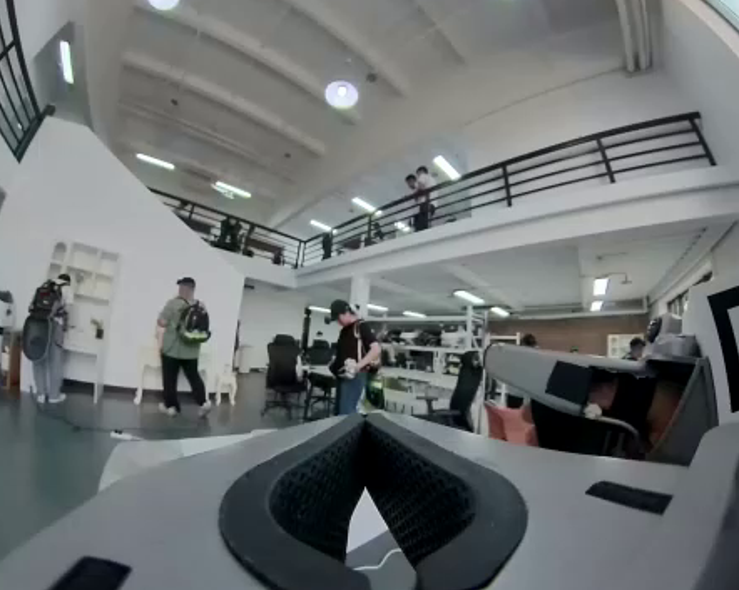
Query: How far away does the point at [453, 395] sit from the point where this was shot?
Result: approx. 272 centimetres
Query: Could you estimate how far the point at [420, 253] is from the camera?
Result: approx. 409 centimetres
Query: What distance is the point at [494, 273] from the camera at?
Result: approx. 495 centimetres
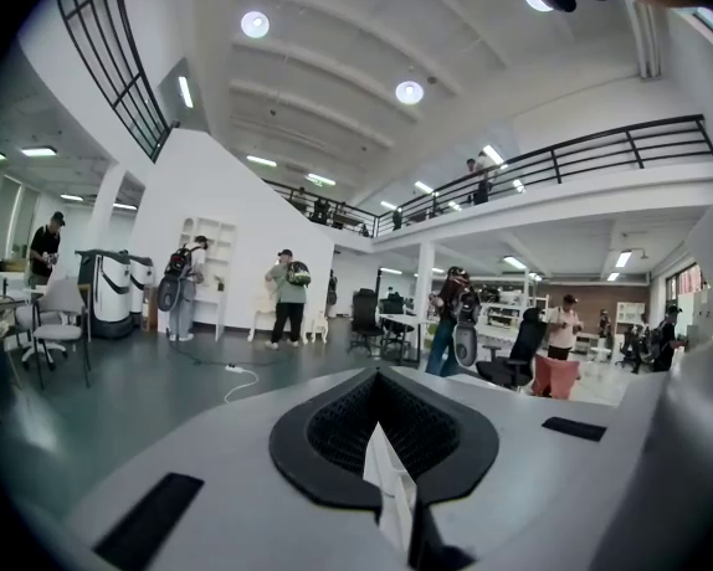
Query: How far away does the point at [255, 135] sit from the point where this was shot?
Result: approx. 568 centimetres
Query: Could you estimate how far the point at [205, 279] is from the camera?
Result: approx. 301 centimetres
Query: What distance is the point at [215, 180] from the camera at?
Result: approx. 298 centimetres
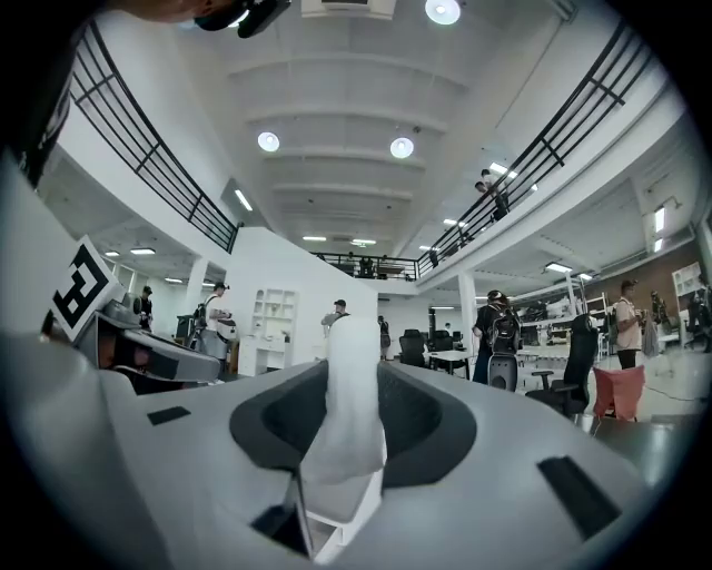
Query: How far away does the point at [467, 261] sit from the point where this was shot?
Result: approx. 348 centimetres
Query: Could you estimate how far the point at [496, 236] is from the camera?
Result: approx. 260 centimetres
Query: What distance is the point at [435, 268] from the camera at?
Result: approx. 471 centimetres
